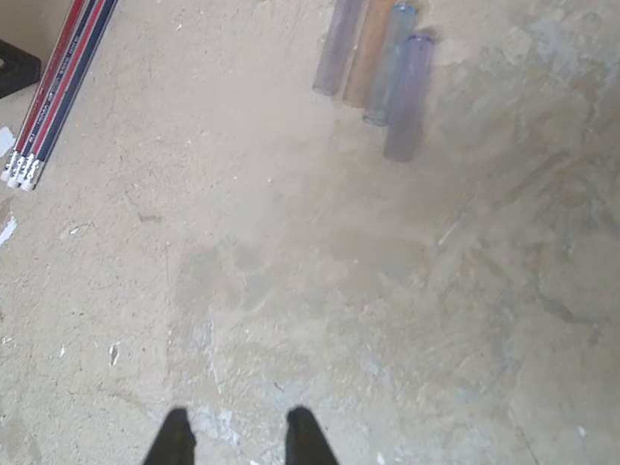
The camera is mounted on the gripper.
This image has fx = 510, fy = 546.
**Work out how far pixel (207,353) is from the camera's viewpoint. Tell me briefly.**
That's 22.8 cm.

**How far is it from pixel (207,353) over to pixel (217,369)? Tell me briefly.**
It comes to 0.8 cm.

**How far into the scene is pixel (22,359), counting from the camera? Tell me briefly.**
Looks like 27.7 cm.

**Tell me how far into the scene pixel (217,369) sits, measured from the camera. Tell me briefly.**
Approximately 22.5 cm.

